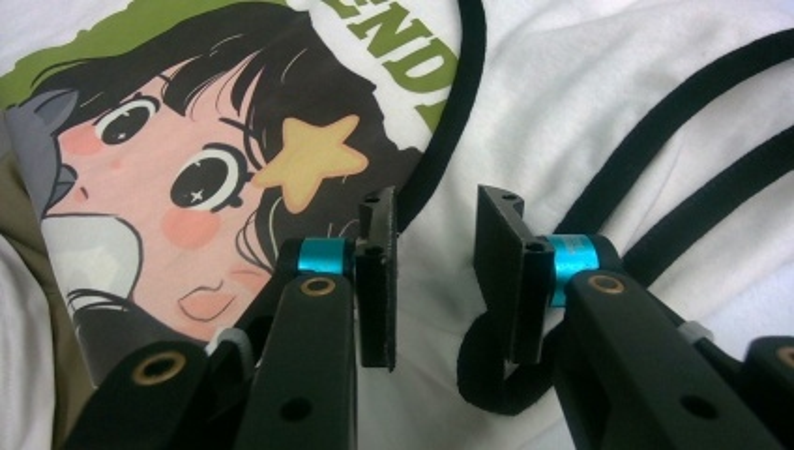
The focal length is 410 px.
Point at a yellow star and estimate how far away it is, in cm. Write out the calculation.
Position in the image: (309, 160)
Endpoints: (260, 187), (359, 122)
Size in the image = sqrt((359 - 260)^2 + (187 - 122)^2) = 118 px
True size ≈ 3.8 cm
Depth = focal length * true size / size in the image = 410 * 3.8 / 118 = 13.2 cm
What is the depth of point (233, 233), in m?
0.121
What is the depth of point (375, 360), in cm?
7.9
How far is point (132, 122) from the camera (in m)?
0.145
